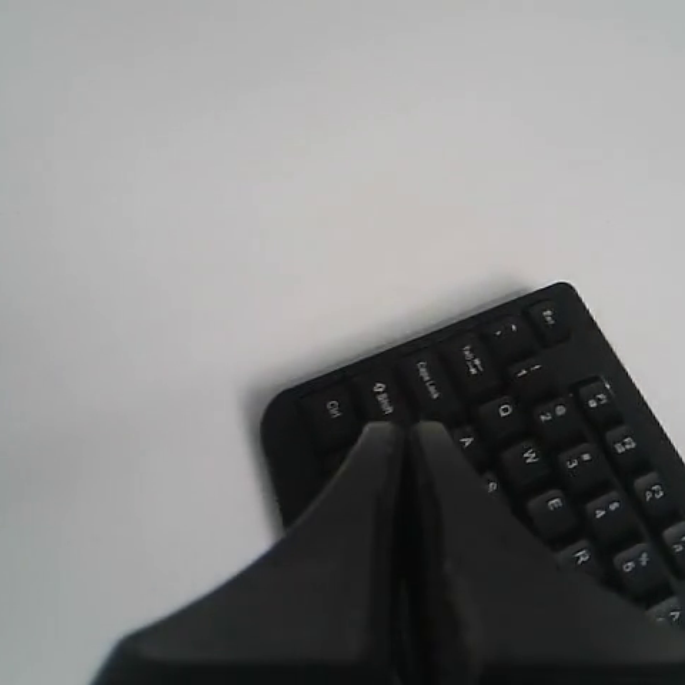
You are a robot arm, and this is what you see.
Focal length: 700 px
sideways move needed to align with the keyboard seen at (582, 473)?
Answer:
Right: 6.8 centimetres
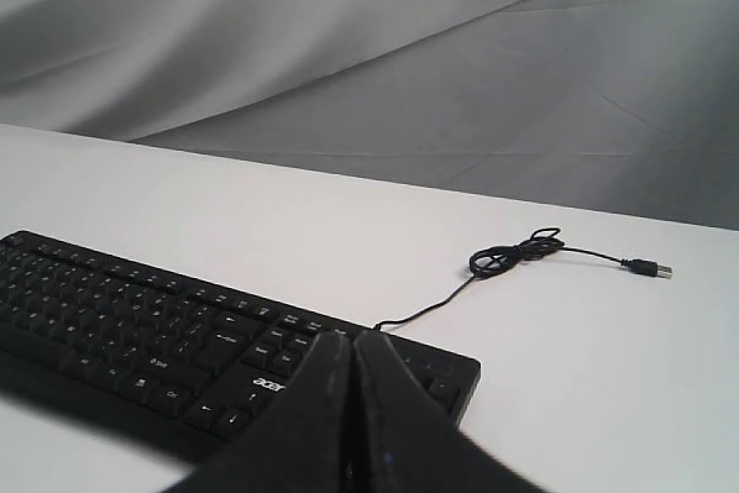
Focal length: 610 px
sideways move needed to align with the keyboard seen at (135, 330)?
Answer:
Left: 14.3 centimetres
